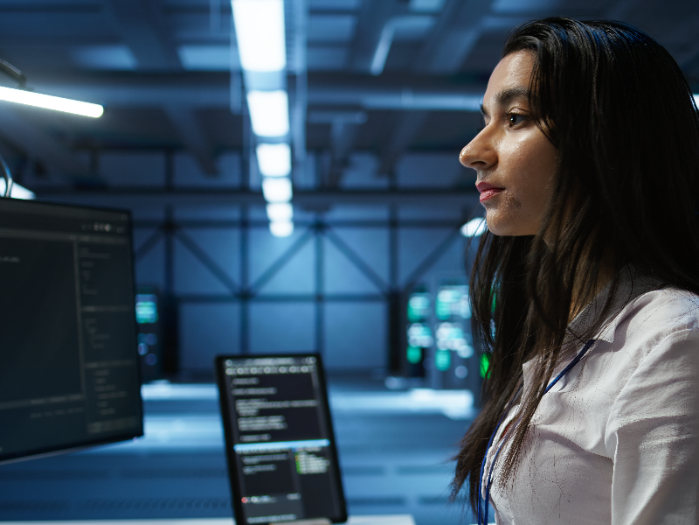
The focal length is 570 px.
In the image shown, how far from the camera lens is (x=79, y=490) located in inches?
173

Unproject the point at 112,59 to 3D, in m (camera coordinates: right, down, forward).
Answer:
(-3.32, -2.83, 7.93)

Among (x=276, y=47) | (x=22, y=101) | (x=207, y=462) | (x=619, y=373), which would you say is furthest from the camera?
(x=207, y=462)

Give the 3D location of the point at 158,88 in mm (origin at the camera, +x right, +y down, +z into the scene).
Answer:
(-1799, -1634, 5336)

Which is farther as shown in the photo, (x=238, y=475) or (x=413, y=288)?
(x=413, y=288)

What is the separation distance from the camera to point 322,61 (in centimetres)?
795

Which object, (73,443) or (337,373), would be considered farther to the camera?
(337,373)

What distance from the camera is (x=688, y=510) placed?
2.26ft

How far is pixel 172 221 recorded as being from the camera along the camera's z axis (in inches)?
494

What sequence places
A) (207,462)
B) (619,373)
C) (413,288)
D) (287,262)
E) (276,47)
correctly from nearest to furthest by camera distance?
(619,373), (276,47), (207,462), (413,288), (287,262)

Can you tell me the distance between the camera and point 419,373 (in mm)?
11203

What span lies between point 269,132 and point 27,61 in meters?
5.08

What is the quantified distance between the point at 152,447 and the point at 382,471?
8.06ft

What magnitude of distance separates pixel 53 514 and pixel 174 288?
882 centimetres

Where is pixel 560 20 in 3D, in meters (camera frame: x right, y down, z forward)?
(0.37, -0.43, 1.00)

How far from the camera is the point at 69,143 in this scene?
1131 centimetres

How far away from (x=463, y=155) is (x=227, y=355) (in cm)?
85

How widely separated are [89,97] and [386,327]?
27.9 feet

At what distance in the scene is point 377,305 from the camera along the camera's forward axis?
42.0 ft

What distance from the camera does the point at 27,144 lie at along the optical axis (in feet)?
27.3

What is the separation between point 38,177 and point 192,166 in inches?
119

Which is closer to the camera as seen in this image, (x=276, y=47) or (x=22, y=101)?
(x=22, y=101)

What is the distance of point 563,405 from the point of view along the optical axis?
0.85 m
